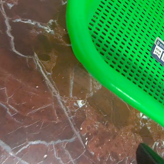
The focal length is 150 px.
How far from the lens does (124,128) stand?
0.25m

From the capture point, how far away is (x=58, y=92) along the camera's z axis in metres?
0.20

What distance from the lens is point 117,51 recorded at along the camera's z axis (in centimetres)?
23.9

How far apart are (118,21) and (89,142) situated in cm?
17.8

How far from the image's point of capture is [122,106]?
24.8 centimetres

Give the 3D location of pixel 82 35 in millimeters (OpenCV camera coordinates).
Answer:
(0, -34, 114)

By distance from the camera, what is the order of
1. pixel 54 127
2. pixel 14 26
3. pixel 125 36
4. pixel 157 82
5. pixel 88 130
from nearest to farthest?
1. pixel 14 26
2. pixel 54 127
3. pixel 88 130
4. pixel 125 36
5. pixel 157 82

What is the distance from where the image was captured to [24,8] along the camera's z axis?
0.603 ft

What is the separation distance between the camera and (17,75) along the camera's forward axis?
0.592ft

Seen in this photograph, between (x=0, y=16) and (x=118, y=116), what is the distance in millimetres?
215

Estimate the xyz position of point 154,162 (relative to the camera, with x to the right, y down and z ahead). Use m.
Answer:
(0.036, 0.037, 0.084)

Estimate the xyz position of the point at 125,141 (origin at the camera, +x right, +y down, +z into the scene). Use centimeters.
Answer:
(6.4, 8.4, 24.8)

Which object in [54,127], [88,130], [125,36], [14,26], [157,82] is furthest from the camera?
[157,82]

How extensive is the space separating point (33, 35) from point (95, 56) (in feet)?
0.36

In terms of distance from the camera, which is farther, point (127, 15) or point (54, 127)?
point (127, 15)

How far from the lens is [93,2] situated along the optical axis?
224 mm

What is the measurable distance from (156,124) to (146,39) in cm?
13.6

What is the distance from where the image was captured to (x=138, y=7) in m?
0.26

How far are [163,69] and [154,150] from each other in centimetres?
12.7

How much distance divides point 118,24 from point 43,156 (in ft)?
0.69

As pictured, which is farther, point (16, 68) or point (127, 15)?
point (127, 15)

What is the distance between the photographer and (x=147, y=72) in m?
0.27

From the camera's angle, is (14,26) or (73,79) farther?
(73,79)
